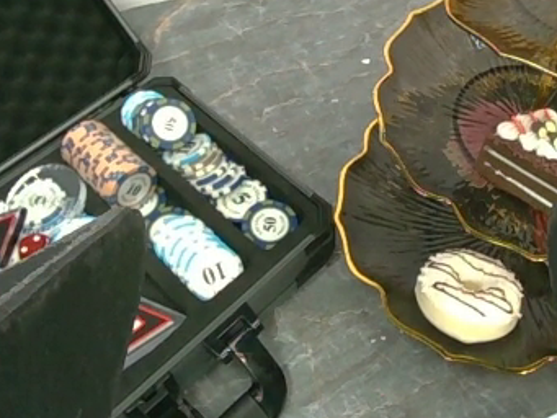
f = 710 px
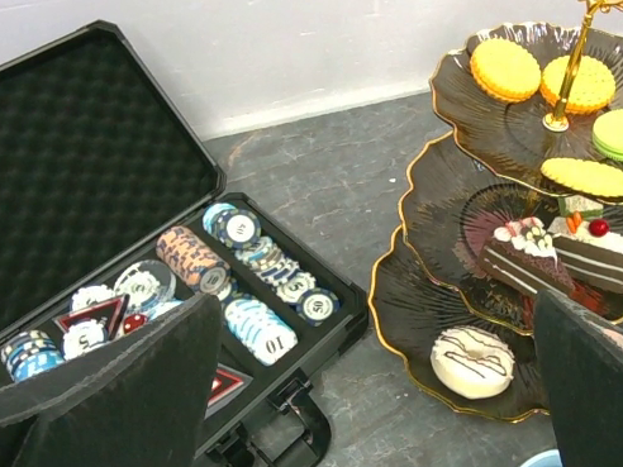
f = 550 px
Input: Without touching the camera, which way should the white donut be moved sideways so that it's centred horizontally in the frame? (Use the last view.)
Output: Left
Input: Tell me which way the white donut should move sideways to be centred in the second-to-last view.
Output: Left
